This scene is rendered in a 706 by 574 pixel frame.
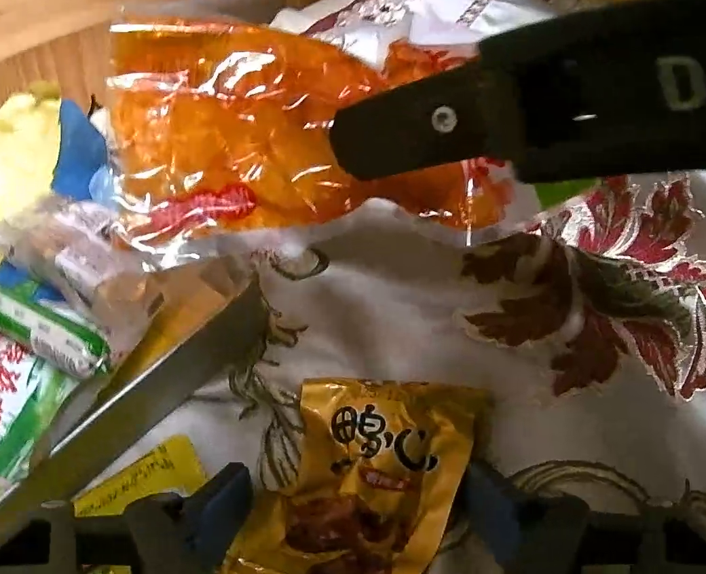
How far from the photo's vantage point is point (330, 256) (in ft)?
0.728

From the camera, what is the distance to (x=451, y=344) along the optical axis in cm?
17.0

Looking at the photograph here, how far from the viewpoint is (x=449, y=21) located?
0.270 metres

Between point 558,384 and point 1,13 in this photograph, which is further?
point 1,13

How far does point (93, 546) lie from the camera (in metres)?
0.076

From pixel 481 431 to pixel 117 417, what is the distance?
4.57 inches

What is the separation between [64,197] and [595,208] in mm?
244

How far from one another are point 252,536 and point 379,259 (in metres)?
0.123

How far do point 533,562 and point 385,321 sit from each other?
123 mm

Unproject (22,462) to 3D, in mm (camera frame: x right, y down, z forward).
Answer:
(-109, 54, 131)

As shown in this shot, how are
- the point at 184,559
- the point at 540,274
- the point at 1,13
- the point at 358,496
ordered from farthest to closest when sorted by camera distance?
1. the point at 1,13
2. the point at 540,274
3. the point at 358,496
4. the point at 184,559

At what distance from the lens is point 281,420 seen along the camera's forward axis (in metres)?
0.153

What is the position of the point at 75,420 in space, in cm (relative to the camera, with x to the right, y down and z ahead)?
(-9.0, 4.1, 14.1)

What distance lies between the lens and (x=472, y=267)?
191 millimetres

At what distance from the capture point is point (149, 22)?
0.117m

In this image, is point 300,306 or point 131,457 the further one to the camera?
point 300,306

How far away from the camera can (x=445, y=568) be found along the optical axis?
0.116m

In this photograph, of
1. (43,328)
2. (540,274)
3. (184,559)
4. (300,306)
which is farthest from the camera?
(300,306)

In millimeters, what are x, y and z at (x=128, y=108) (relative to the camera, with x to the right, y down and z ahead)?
(-61, -51, 123)

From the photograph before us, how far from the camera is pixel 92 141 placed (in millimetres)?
242

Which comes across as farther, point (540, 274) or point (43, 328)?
point (540, 274)

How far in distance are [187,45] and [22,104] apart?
0.779 ft

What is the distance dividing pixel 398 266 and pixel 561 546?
143mm
